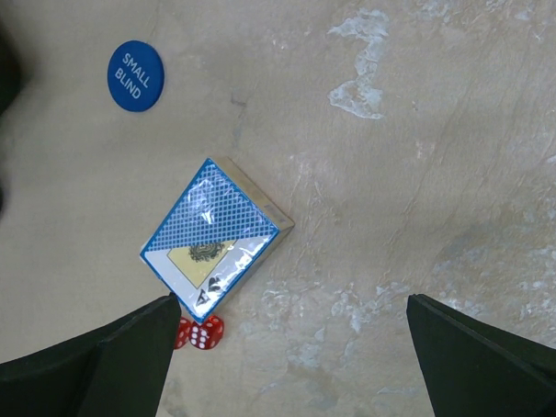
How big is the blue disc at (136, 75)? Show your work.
Physical size ≈ 4.8 cm
Edge pixels: (136, 40), (136, 111)
Size in the image = 111 − 40 = 71 px
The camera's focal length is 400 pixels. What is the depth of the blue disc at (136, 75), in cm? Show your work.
Distance = focal length × physical size ÷ size in the image = 400 × 4.8 ÷ 71 = 27.0 cm
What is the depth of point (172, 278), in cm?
26.6
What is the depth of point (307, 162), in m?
0.243
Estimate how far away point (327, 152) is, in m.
0.238
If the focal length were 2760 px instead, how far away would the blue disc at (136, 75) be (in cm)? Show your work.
Distance = focal length × physical size ÷ size in the image = 2760 × 4.8 ÷ 71 = 186.6 cm
